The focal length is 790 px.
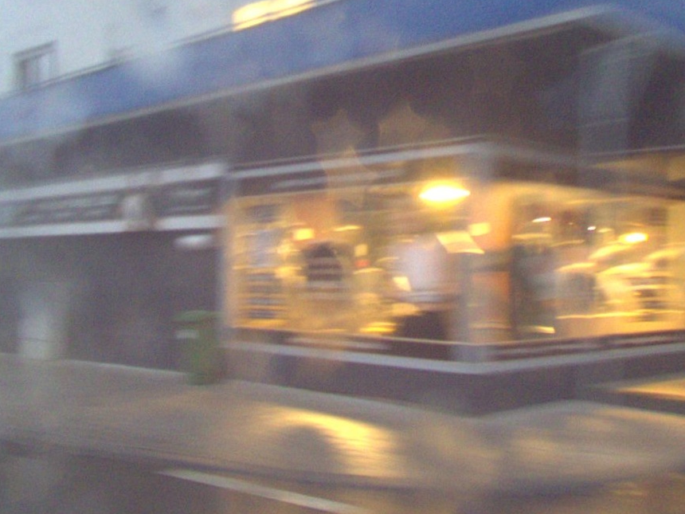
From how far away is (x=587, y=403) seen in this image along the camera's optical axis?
9.33m

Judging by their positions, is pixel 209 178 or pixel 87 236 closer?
pixel 209 178

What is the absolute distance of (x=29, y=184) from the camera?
1469 centimetres

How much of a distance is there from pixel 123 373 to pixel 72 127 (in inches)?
161

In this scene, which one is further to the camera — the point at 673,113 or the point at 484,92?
the point at 673,113

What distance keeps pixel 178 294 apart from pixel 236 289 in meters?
1.31

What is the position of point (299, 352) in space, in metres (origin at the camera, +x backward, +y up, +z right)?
(-10.07, -1.18, -0.55)

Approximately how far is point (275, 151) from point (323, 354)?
2.67 m

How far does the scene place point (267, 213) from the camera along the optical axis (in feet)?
34.5

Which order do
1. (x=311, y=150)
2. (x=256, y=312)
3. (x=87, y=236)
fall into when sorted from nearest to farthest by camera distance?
(x=311, y=150) < (x=256, y=312) < (x=87, y=236)

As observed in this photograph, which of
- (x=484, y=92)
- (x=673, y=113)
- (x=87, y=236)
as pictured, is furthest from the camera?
(x=87, y=236)

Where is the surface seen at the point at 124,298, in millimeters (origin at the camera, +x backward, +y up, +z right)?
(-12635, -651, -3519)

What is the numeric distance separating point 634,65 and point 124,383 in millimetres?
7339

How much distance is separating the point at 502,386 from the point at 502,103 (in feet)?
9.83

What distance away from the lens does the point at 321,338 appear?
32.7 feet

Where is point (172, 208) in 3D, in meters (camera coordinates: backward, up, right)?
(-11.56, 0.69, -2.50)

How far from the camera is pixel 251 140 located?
1073cm

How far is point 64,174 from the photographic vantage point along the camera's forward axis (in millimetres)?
13827

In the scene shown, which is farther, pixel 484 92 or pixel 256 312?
pixel 256 312

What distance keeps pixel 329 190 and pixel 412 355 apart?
2.28 metres

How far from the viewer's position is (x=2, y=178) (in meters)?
15.4

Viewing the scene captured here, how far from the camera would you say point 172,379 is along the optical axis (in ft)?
35.8

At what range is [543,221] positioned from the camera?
9.21 meters
